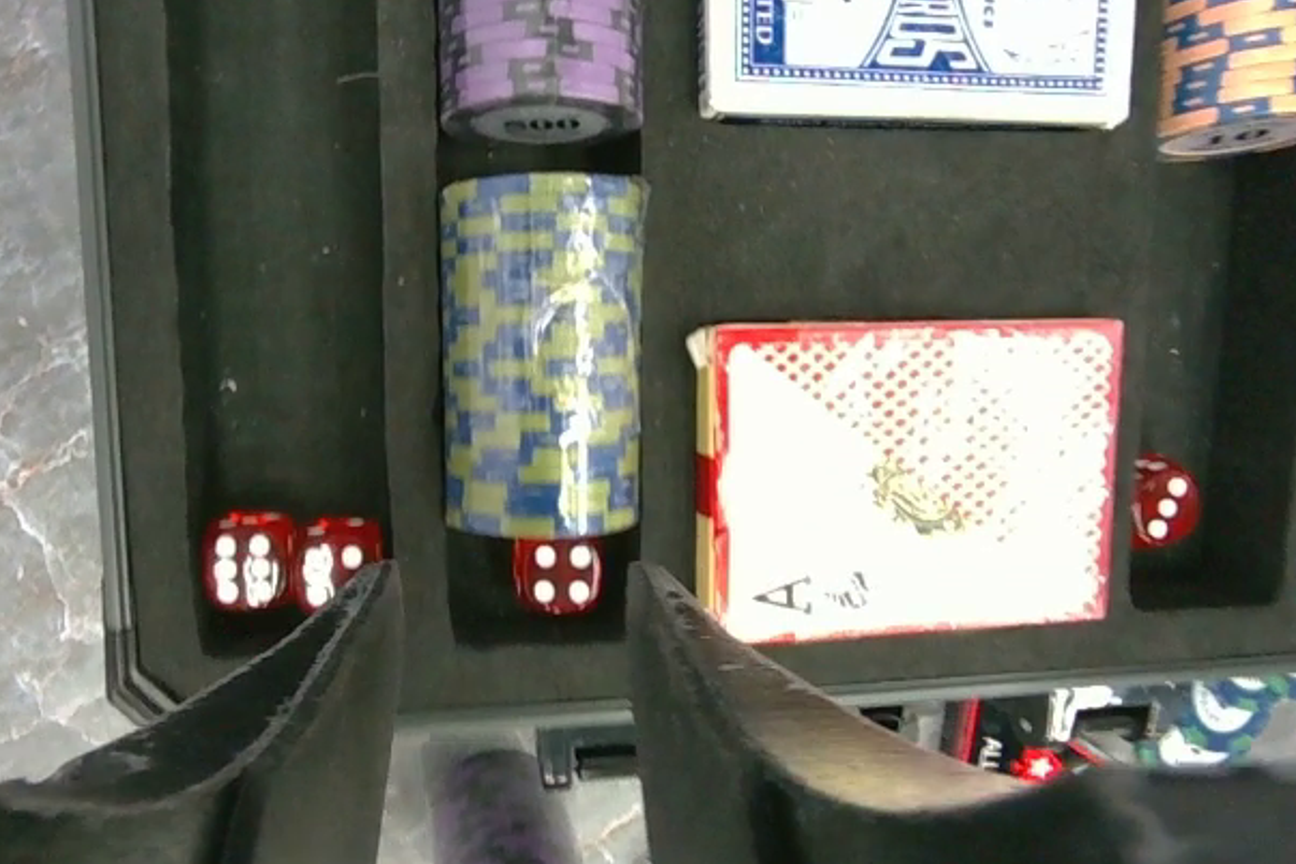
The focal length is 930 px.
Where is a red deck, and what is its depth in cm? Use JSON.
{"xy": [912, 478], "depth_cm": 19.2}
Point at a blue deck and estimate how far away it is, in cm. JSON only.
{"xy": [916, 26], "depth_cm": 18.3}
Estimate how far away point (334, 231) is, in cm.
20.1
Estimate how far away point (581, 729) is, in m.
0.203
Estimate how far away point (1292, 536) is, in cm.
21.6
